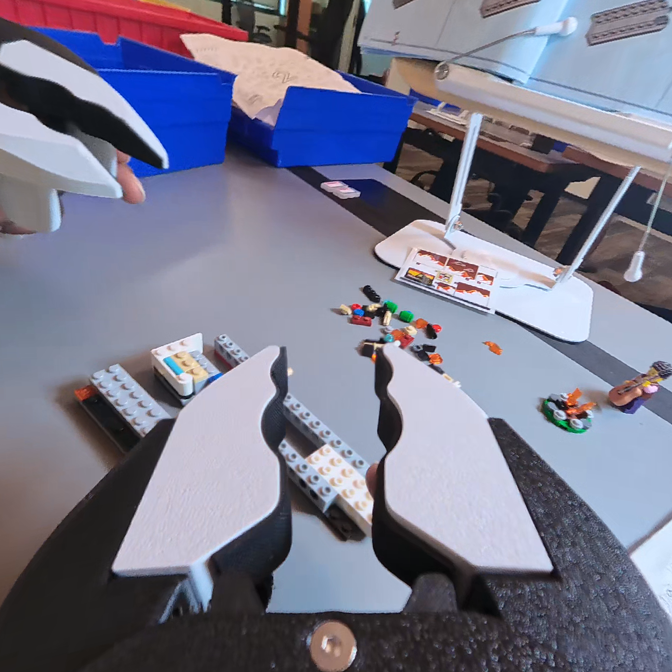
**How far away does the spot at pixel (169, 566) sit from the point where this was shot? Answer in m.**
About 0.058 m.

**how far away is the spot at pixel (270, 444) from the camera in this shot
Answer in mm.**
About 97 mm.

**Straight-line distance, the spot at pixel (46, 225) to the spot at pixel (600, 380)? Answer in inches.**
About 15.3 in.

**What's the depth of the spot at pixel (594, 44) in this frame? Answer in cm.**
About 30.2 cm.

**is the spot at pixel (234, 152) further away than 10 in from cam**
Yes.

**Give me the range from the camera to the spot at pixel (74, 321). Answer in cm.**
About 25.5 cm.

